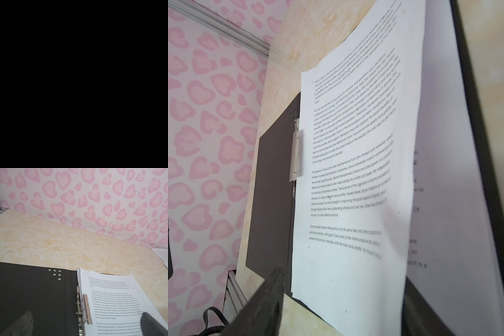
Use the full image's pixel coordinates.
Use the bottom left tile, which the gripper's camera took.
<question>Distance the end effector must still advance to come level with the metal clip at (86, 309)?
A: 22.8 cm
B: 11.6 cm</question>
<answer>B: 11.6 cm</answer>
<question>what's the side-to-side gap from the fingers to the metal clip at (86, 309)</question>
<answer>right 0.5 cm</answer>
